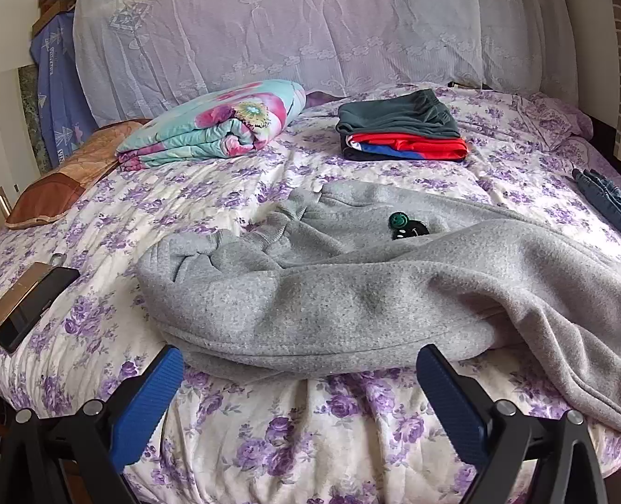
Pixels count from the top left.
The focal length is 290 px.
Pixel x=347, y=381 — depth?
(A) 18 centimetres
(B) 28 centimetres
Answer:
A
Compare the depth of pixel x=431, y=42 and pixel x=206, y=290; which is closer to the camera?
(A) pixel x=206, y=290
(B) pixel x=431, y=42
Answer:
A
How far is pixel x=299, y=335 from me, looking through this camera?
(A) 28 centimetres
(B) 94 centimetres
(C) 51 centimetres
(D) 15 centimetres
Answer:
D
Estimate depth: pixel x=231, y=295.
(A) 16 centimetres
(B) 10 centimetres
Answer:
A
